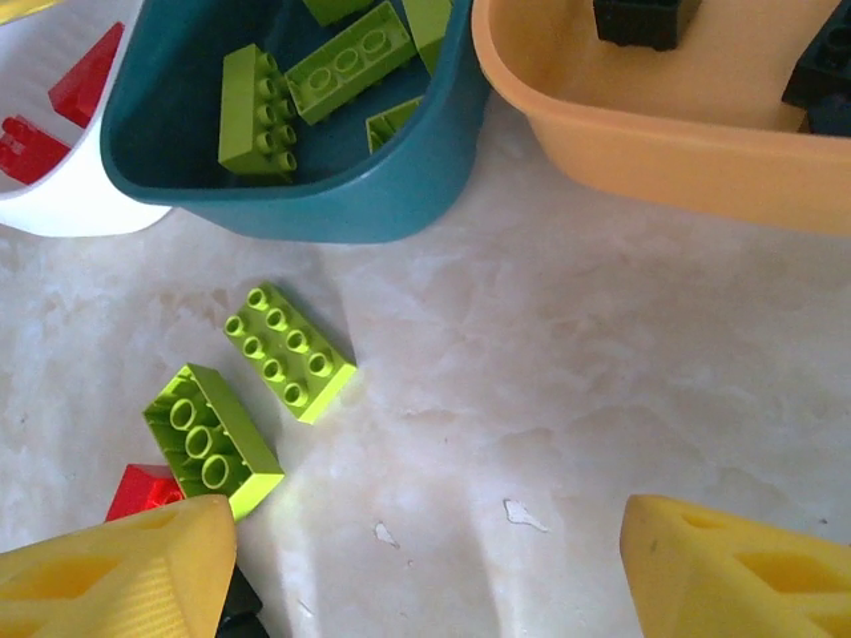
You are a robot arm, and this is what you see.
If the camera were centred on the red lego located at (84,83) and should pan to centre the lime green plastic brick located at (214,448), which pan direction would be an error, right or left?
a: right b: left
b
If the aim is to nudge the red lego located at (84,83) so it ends up further from the lime green plastic brick located at (214,448), should the gripper contact the red lego located at (84,83) on its left or right side from the camera's perspective?
a: right b: left
a
